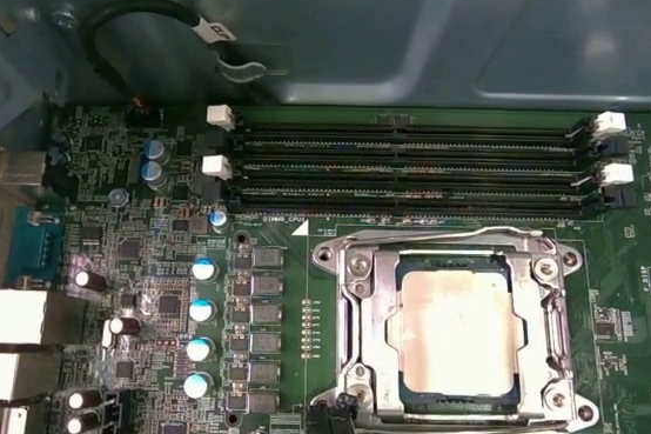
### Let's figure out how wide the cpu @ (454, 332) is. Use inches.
Close to 1.8 in.

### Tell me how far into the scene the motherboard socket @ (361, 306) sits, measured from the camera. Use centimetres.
The depth is 17.1 cm.

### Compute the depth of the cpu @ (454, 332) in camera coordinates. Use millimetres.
It's 166 mm away.

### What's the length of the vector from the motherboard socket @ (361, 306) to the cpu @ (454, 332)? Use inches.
Roughly 1.3 in in a straight line.

